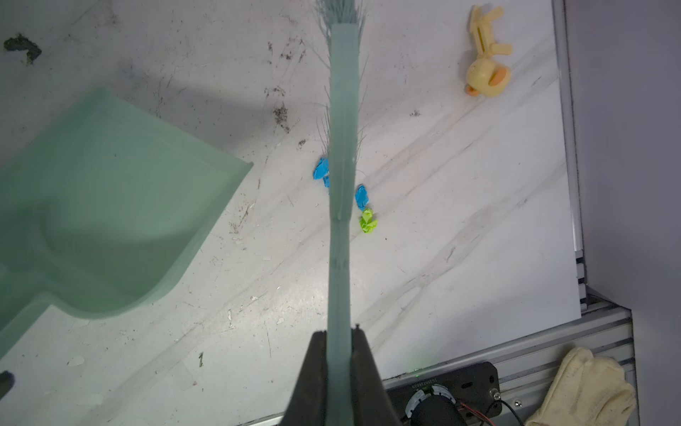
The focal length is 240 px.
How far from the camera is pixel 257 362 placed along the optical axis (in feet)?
0.943

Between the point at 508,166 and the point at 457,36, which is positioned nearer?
the point at 457,36

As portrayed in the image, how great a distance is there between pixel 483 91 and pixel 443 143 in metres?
0.065

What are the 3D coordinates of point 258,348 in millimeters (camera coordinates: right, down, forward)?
(-93, 159, 286)

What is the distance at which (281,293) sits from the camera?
28.4 cm

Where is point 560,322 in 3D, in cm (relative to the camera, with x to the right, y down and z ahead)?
(30.9, 15.0, 32.9)

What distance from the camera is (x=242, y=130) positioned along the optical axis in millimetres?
264

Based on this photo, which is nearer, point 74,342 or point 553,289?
point 74,342

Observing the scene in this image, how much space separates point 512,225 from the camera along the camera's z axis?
309 millimetres

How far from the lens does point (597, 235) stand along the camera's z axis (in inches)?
13.33

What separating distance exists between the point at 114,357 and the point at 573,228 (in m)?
0.599

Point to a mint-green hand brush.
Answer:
(342, 111)

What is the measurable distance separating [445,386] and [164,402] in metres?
0.356

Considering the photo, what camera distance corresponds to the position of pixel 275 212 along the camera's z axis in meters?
0.275

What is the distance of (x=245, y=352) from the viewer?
0.285 meters

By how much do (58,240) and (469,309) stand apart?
1.350 feet

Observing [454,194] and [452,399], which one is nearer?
[454,194]

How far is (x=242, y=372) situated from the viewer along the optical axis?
28.7cm
